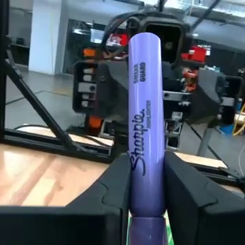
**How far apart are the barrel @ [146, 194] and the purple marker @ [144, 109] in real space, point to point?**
0.038 m.

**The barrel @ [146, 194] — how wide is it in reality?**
0.016 m.

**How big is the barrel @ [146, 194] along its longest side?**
0.087 m.

